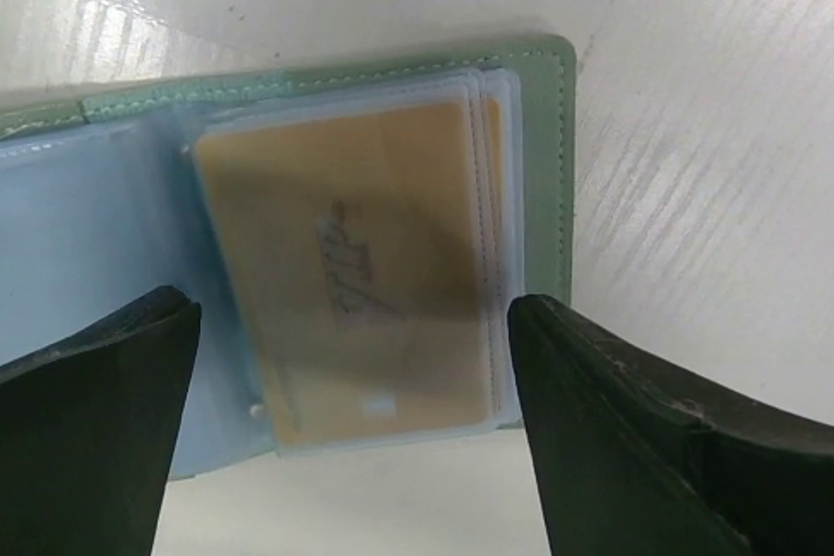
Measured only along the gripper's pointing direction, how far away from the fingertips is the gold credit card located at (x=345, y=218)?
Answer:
About 1.1 centimeters along the axis.
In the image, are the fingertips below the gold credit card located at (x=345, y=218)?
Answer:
Yes.
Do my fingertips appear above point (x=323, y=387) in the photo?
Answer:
Yes.
